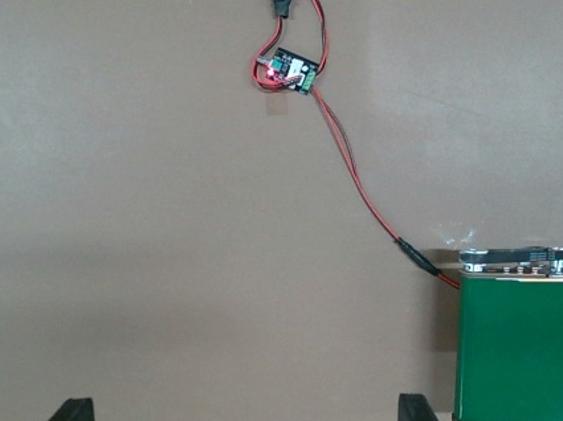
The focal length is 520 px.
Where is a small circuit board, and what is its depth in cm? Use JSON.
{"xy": [288, 68], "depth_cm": 54.4}
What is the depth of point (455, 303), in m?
0.578
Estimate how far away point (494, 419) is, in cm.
51.6
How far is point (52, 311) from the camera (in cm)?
58.0
